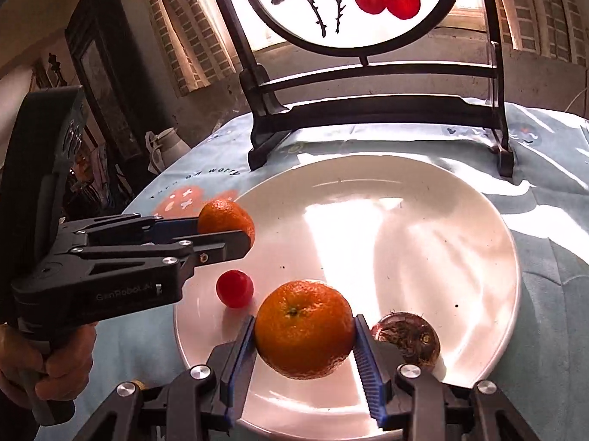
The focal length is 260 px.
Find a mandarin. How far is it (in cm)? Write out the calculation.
Position in the image: (304, 322)
Opposite edges: (254, 329), (354, 329)
Span in the image = 354 − 254 = 100 px
Real span ≈ 4.1 cm
Depth = focal length × real span / span in the image = 260 × 4.1 / 100 = 10.7 cm
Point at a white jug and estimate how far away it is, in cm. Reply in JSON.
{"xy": [165, 148], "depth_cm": 84.3}
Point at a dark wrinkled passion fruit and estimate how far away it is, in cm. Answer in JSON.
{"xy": [404, 330], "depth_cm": 13.0}
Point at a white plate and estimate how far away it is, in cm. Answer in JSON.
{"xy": [397, 233], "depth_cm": 20.8}
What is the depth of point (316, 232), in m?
0.235
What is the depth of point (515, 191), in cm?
20.5
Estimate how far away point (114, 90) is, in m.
0.954
